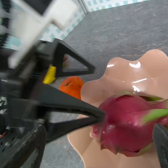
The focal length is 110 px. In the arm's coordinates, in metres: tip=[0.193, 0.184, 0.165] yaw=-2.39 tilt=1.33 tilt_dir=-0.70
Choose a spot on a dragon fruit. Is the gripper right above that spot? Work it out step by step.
Dragon fruit: pixel (124, 125)
Spot straight below the gripper: (138, 164)
Error right in the picture ≈ 0.006 m (as if seen from straight overhead; perspective puts the point's pixel left of the landing spot)
Error up in the picture ≈ 0.030 m
Picture right, in the arm's axes = (cos(yaw), sin(yaw)) = (cos(-2.39), sin(-2.39)) = (-0.731, -0.683)
Picture up, in the arm's axes = (-sin(yaw), cos(yaw)) = (0.683, -0.731)
Move = error right × picture right + error up × picture up = 0.006 × (-0.731, -0.683) + 0.030 × (0.683, -0.731) = (0.016, -0.026) m
New position = tip + move = (0.193, 0.184) + (0.016, -0.026) = (0.209, 0.158) m
Length of the move = √(0.016² + (-0.026)²) = 0.031 m
Lined up (within 0.02 m)? 0.031 ≥ 0.02, so no
